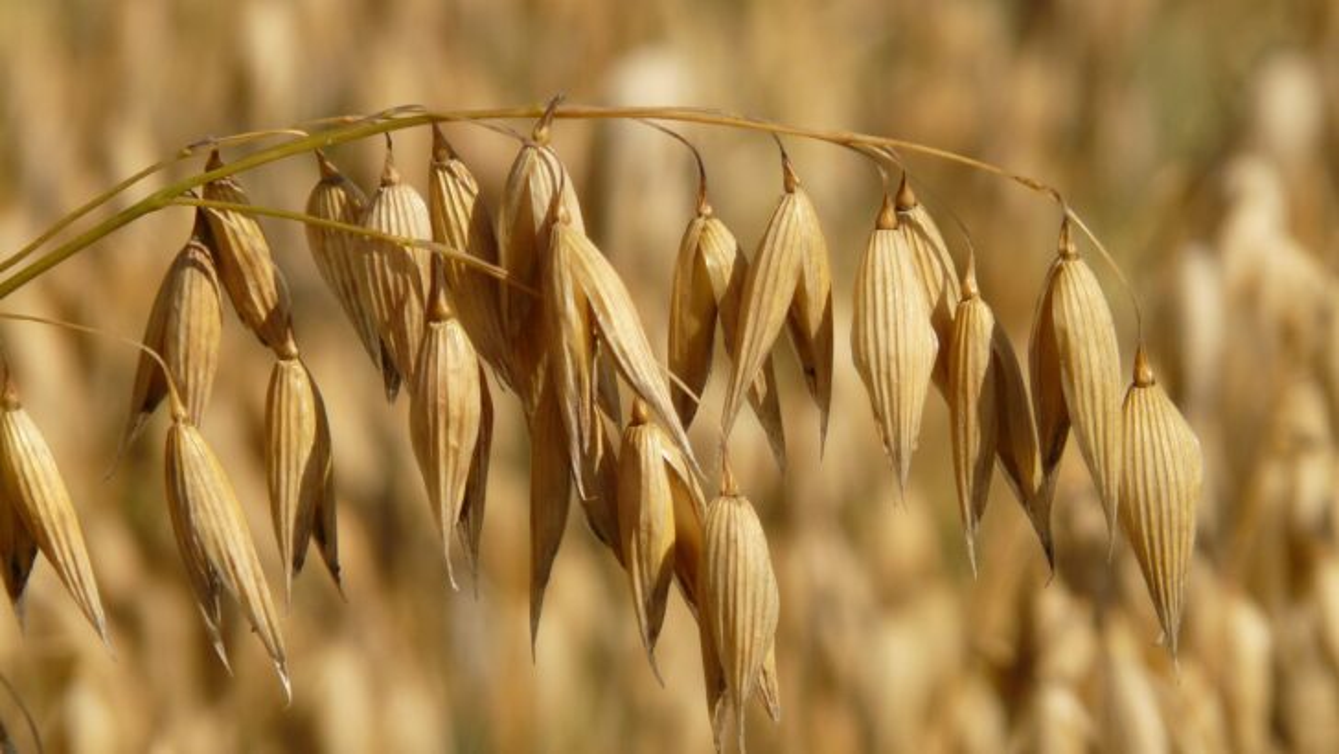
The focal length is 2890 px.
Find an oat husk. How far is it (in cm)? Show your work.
Position in the image: (1161, 495)
Edges: (1143, 352), (1172, 653)
Size in the image = √((1172 − 1143)² + (653 − 352)²) = 302 px
Actual size ≈ 2.3 cm
Depth = focal length × actual size / size in the image = 2890 × 2.3 / 302 = 22.0 cm
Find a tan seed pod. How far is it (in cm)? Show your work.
Position in the image: (446, 411)
Edges: (438, 260), (453, 587)
Size in the image = √((453 − 438)² + (587 − 260)²) = 327 px
Actual size ≈ 2.4 cm
Depth = focal length × actual size / size in the image = 2890 × 2.4 / 327 = 21.2 cm
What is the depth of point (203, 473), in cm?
21.5
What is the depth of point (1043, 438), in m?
0.227
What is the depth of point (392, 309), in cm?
22.0
